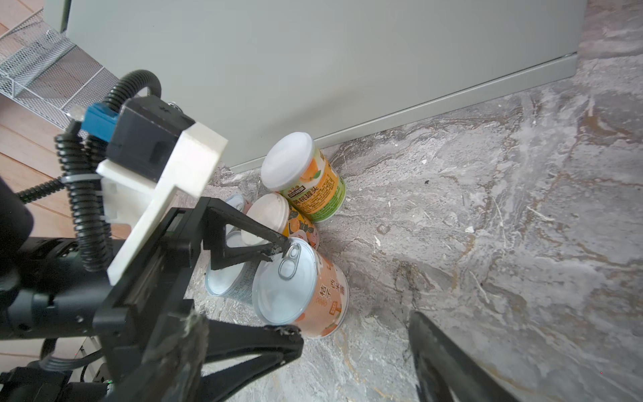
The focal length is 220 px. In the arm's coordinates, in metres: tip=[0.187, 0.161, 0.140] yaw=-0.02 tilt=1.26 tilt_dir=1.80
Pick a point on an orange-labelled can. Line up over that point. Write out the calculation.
Orange-labelled can: at (302, 292)
Spot straight below the gripper: (404, 359)
Error right in the image: about -0.052 m
Error up in the image: about 0.042 m
Image right, in the arm's axes = (cos(yaw), sin(yaw)) = (cos(-0.02), sin(-0.02)) = (1.000, -0.020)
Image up, in the arm's axes = (-sin(yaw), cos(yaw)) = (0.020, 1.000)
Move = error right * image right + error up * image up = -0.052 * (1.000, -0.020) + 0.042 * (0.020, 1.000) = (-0.051, 0.043) m
Target = tip + move = (0.187, 0.161) + (-0.051, 0.043) = (0.136, 0.204) m
Distance to move = sqrt((-0.051)^2 + 0.043^2) = 0.067 m
Lined up before the move (within 0.02 m)? 0.067 >= 0.02, so no
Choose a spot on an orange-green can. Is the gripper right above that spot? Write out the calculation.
Orange-green can: at (308, 181)
Spot straight below the gripper: (404, 359)
Error right in the image: about -0.039 m
Error up in the image: about 0.150 m
Image right, in the arm's axes = (cos(yaw), sin(yaw)) = (cos(-0.02), sin(-0.02)) = (1.000, -0.020)
Image up, in the arm's axes = (-sin(yaw), cos(yaw)) = (0.020, 1.000)
Move = error right * image right + error up * image up = -0.039 * (1.000, -0.020) + 0.150 * (0.020, 1.000) = (-0.036, 0.151) m
Target = tip + move = (0.187, 0.161) + (-0.036, 0.151) = (0.151, 0.312) m
Distance to move = sqrt((-0.036)^2 + 0.151^2) = 0.155 m
Lined up (within 0.02 m)? 0.155 >= 0.02, so no
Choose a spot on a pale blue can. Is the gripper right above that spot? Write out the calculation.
Pale blue can: at (226, 278)
Spot straight below the gripper: (404, 359)
Error right in the image: about -0.158 m
Error up in the image: about 0.079 m
Image right, in the arm's axes = (cos(yaw), sin(yaw)) = (cos(-0.02), sin(-0.02)) = (1.000, -0.020)
Image up, in the arm's axes = (-sin(yaw), cos(yaw)) = (0.020, 1.000)
Move = error right * image right + error up * image up = -0.158 * (1.000, -0.020) + 0.079 * (0.020, 1.000) = (-0.156, 0.082) m
Target = tip + move = (0.187, 0.161) + (-0.156, 0.082) = (0.031, 0.243) m
Distance to move = sqrt((-0.156)^2 + 0.082^2) = 0.176 m
Lined up (within 0.02 m)? 0.176 >= 0.02, so no
